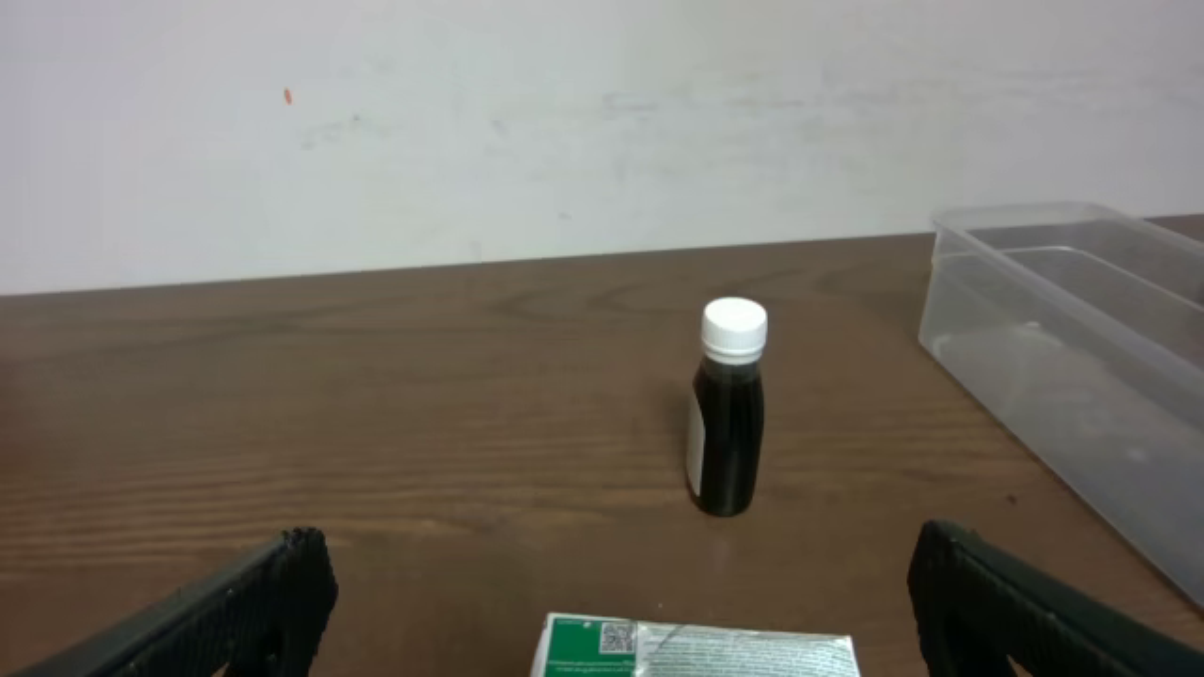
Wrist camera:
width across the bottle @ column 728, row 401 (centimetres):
3
